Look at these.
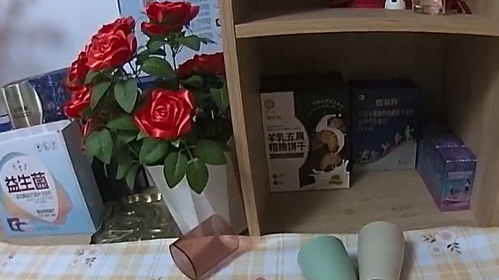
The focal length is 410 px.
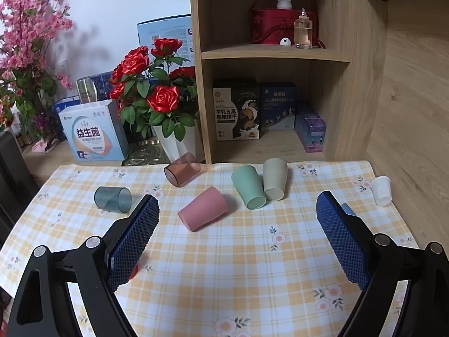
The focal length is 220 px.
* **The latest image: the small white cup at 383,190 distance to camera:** 0.479 metres.
